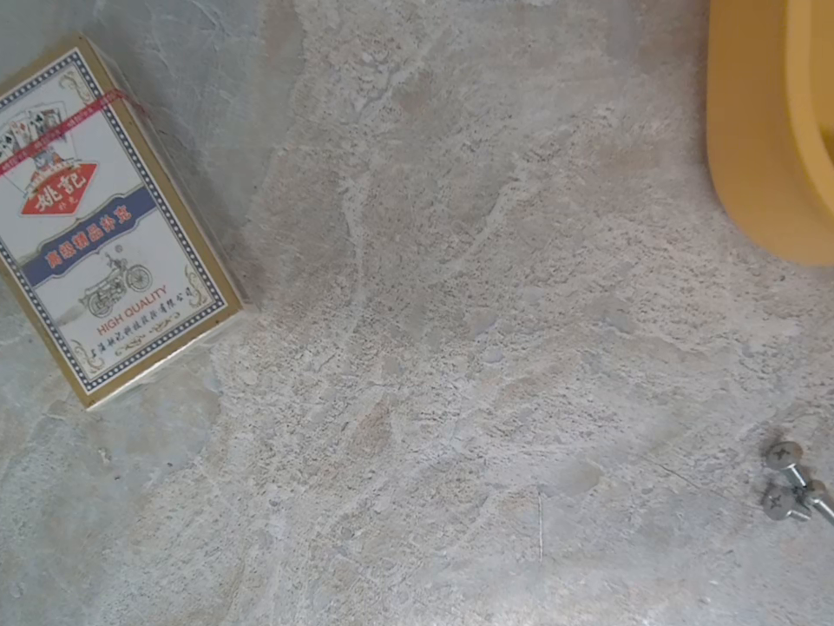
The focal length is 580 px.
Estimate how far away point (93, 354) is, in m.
0.18
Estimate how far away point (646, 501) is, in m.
0.21
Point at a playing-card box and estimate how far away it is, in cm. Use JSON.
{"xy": [84, 222], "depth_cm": 17.2}
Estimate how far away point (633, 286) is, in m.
0.20
